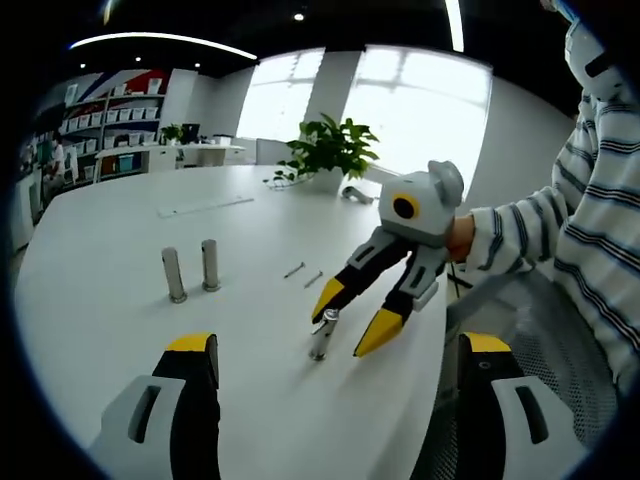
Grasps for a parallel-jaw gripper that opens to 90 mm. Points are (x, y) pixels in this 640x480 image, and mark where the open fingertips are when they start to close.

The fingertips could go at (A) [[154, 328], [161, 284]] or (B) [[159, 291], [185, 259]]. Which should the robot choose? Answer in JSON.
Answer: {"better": "B", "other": "misses"}

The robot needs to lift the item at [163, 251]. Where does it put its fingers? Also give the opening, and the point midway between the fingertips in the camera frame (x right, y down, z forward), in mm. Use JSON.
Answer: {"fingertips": [[157, 277], [188, 271]], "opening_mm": 41, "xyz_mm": [-182, 33, 188]}

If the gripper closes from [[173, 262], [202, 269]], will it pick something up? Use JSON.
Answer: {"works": false, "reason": "finger_hits_object"}

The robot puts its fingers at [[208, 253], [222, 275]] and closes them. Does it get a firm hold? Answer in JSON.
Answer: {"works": true}

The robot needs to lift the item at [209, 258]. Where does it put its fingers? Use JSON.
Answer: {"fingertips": [[198, 259], [221, 269]]}

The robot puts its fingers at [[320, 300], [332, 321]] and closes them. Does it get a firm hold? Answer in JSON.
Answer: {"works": false, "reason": "misses"}

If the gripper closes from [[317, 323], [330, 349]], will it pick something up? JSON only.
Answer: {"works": true}

